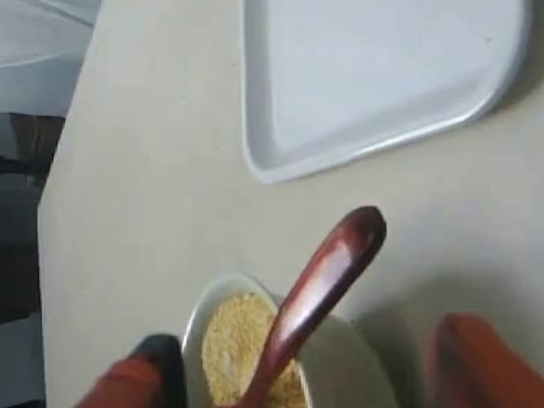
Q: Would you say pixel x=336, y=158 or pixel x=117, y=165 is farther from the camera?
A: pixel x=117, y=165
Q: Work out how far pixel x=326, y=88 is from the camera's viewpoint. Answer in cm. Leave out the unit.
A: 31.1
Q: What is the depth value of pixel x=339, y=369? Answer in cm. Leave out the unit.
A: 23.6
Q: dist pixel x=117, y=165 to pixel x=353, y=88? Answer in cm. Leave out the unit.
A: 39.6
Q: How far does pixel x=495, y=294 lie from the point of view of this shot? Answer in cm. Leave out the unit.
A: 21.9
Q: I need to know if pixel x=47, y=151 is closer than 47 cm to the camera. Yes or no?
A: No.
